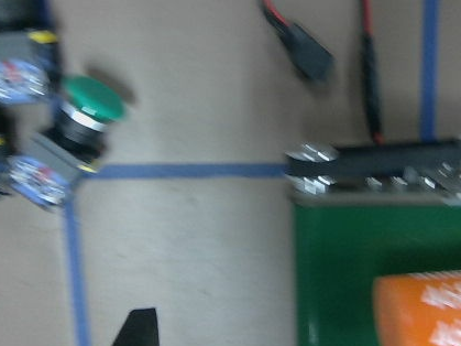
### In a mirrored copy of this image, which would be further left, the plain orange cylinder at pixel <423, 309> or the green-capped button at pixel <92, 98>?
The plain orange cylinder.

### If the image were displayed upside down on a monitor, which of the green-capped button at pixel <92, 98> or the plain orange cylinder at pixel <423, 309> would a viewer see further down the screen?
The green-capped button.

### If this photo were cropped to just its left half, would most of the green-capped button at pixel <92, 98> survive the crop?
Yes.

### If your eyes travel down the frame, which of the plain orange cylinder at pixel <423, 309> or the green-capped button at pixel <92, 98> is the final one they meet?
The plain orange cylinder.

